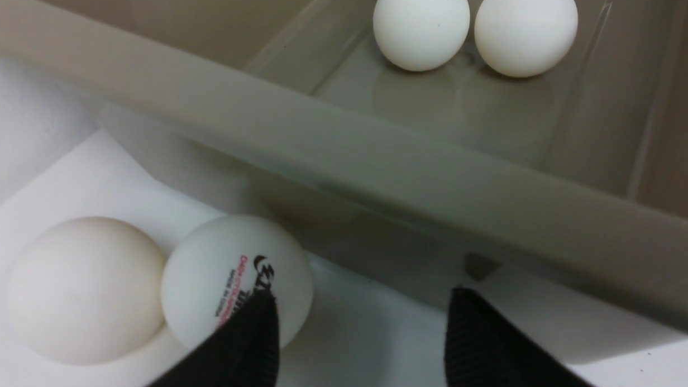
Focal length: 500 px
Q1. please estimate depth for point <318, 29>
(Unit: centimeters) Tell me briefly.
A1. Point <318, 29> sits 28 centimeters from the camera.

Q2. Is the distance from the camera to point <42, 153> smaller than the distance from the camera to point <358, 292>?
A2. no

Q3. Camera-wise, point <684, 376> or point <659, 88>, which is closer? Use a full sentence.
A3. Comparing how far point <684, 376> and point <659, 88> are from the camera, the nearer is point <684, 376>.

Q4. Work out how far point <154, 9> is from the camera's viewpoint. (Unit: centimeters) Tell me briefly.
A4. The scene depth at point <154, 9> is 20 centimeters.

